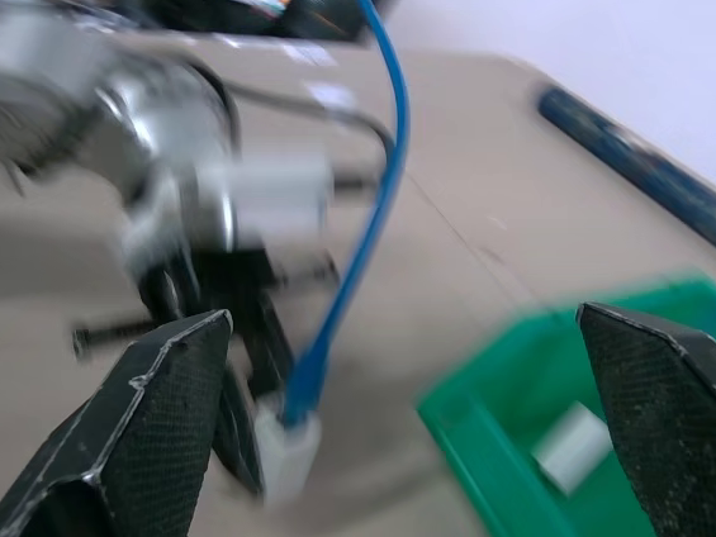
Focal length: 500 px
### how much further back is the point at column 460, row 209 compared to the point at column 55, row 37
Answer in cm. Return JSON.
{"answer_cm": 21.6}

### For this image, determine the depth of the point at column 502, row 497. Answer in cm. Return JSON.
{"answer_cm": 20.5}

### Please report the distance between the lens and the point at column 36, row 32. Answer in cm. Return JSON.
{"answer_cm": 21.1}

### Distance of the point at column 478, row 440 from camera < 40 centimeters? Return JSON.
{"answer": true}

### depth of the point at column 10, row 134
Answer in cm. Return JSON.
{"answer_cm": 21.8}

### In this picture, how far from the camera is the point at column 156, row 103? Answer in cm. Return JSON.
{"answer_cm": 22.6}

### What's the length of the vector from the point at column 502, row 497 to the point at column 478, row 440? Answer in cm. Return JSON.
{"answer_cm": 2.4}

